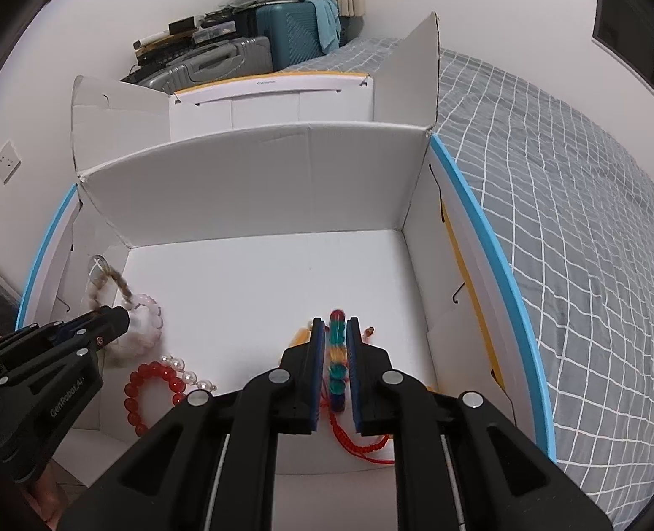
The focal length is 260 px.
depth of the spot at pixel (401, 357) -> 19.7 cm
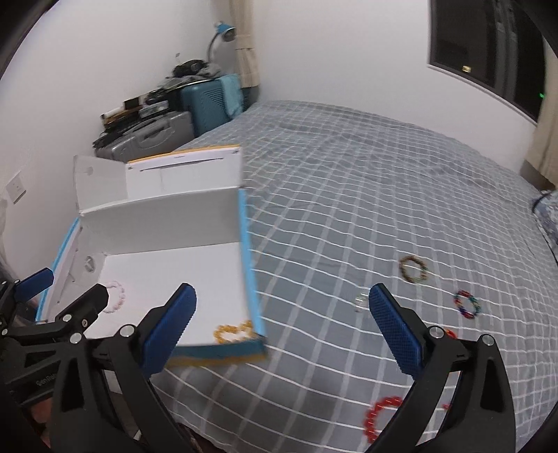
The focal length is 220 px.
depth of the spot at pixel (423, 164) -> 70.3 cm
